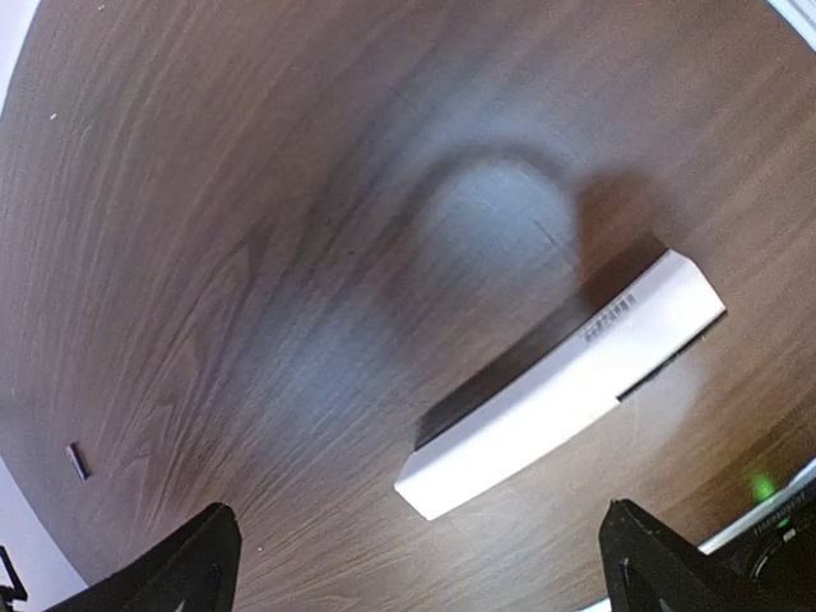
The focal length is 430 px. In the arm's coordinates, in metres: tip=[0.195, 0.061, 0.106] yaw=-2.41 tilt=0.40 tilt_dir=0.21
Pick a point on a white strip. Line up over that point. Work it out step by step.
White strip: at (670, 305)
Where the gripper would land: (495, 388)
Error right in the picture ~ 0.063 m
Error up in the picture ~ 0.044 m
Picture right, in the arm's axes = (cos(yaw), sin(yaw)) = (cos(-2.41), sin(-2.41)) = (-0.744, -0.668)
Picture up, in the arm's axes = (-sin(yaw), cos(yaw)) = (0.668, -0.744)
Move = error right * picture right + error up * picture up = 0.063 * (-0.744, -0.668) + 0.044 * (0.668, -0.744) = (-0.017, -0.075) m
Target = tip + move = (0.195, 0.061) + (-0.017, -0.075) = (0.178, -0.014) m
Length of the move = sqrt((-0.017)**2 + (-0.075)**2) = 0.077 m
Lined up before the move (within 0.02 m)? 0.077 >= 0.02, so no
